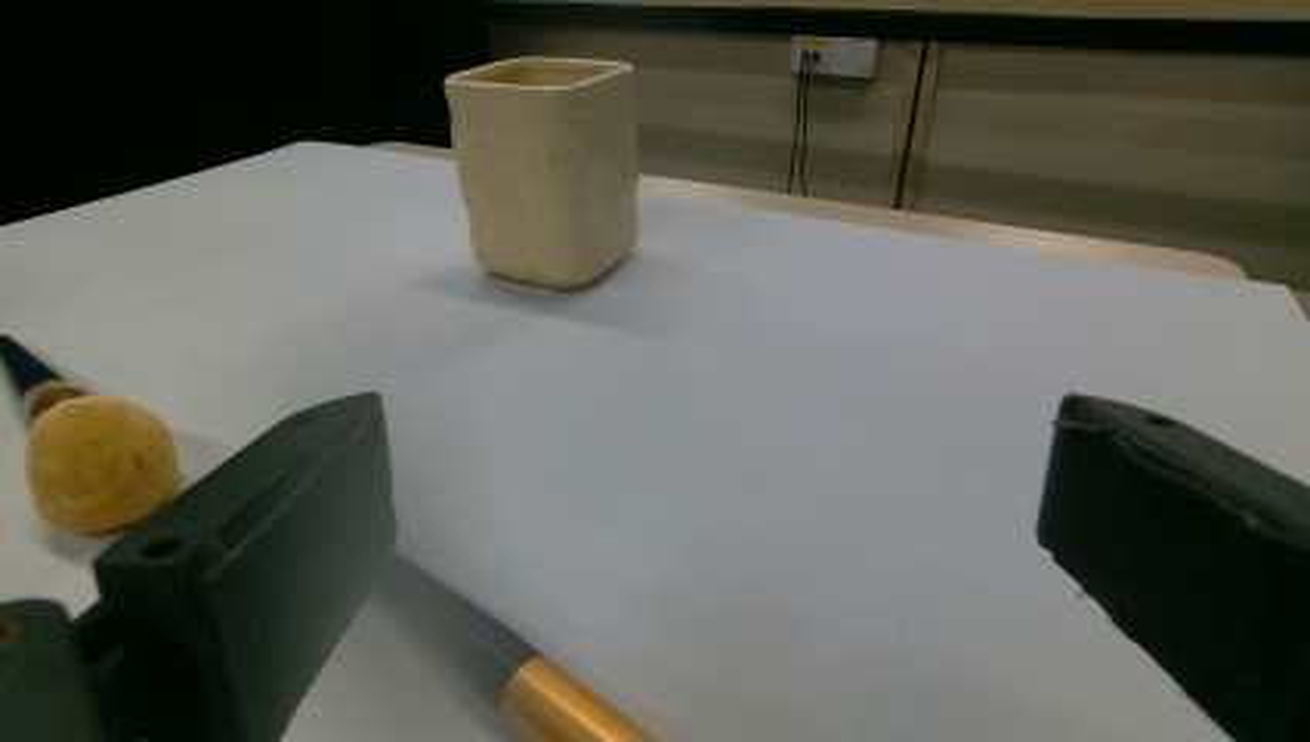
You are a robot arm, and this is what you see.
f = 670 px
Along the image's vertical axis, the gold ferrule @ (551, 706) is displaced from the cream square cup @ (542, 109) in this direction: down.
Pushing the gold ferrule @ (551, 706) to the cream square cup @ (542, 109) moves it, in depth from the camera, farther
